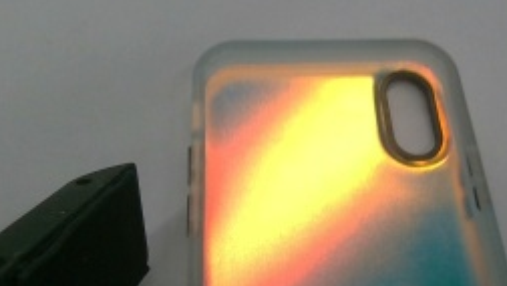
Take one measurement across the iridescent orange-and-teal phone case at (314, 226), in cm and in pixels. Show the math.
Actual size ≈ 8.1 cm
Endpoints: (188, 226), (495, 226)
Size in pixels = 495 - 188 = 307 px
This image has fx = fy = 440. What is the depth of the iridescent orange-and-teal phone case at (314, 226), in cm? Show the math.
Depth = focal length * actual size / size in pixels = 440 * 8.1 / 307 = 11.6 cm
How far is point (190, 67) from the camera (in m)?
0.130
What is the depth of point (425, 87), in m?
0.134
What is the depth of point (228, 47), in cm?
13.5
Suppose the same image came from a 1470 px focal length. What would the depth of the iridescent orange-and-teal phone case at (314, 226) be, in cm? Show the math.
Depth = focal length * actual size / size in pixels = 1470 * 8.1 / 307 = 38.8 cm
